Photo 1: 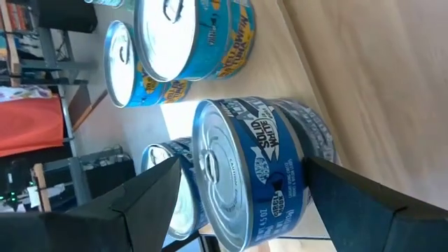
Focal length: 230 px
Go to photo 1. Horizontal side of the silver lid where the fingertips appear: right
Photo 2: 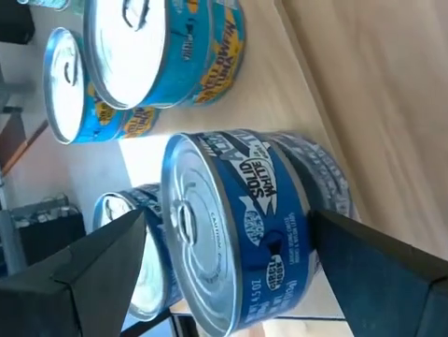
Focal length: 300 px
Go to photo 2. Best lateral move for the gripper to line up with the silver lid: left.
